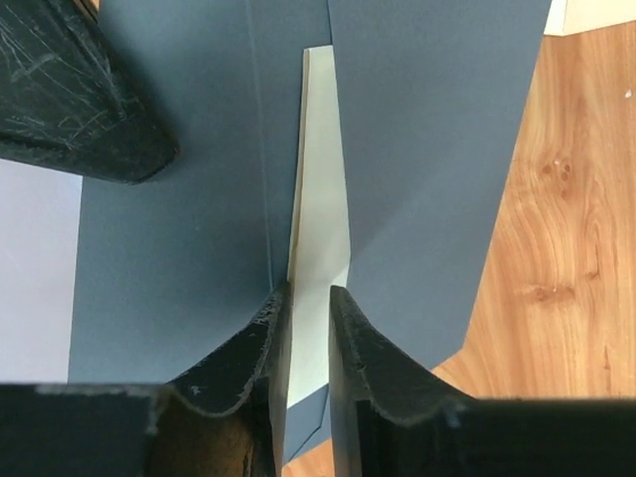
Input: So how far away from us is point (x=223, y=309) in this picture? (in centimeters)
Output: about 13 cm
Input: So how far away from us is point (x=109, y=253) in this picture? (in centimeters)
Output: about 11 cm
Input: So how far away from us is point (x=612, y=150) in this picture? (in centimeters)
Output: about 28 cm
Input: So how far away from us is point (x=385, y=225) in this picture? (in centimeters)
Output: about 15 cm
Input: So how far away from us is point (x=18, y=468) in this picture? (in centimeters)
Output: about 3 cm
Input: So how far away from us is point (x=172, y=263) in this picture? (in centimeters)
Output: about 12 cm
